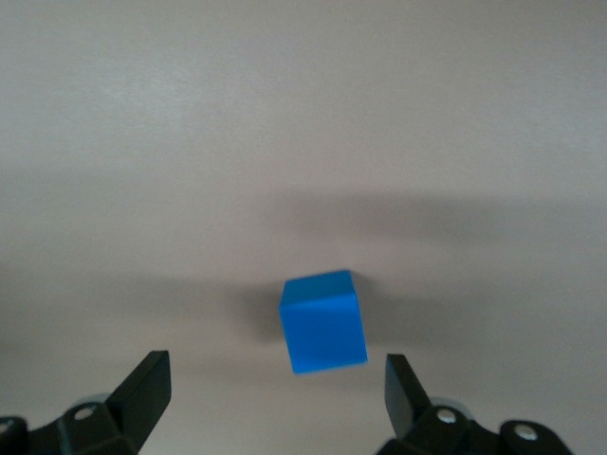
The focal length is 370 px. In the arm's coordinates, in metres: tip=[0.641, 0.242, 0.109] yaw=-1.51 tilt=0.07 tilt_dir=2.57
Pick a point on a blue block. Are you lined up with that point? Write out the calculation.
Blue block: pixel (323, 320)
Spot straight below the gripper: (292, 305)
Error right in the image: about 0.019 m
Error up in the image: about -0.009 m
Image right, in the arm's axes = (cos(yaw), sin(yaw)) = (cos(-1.51), sin(-1.51)) = (0.061, -0.998)
Image up, in the arm's axes = (-sin(yaw), cos(yaw)) = (0.998, 0.061)
Move = error right * image right + error up * image up = 0.019 * (0.061, -0.998) + (-0.009) * (0.998, 0.061) = (-0.008, -0.020) m
Target = tip + move = (0.641, 0.242) + (-0.008, -0.020) = (0.633, 0.222) m
Distance to move = sqrt((-0.008)^2 + (-0.020)^2) = 0.022 m
Lined up (within 0.02 m)? 0.022 >= 0.02, so no
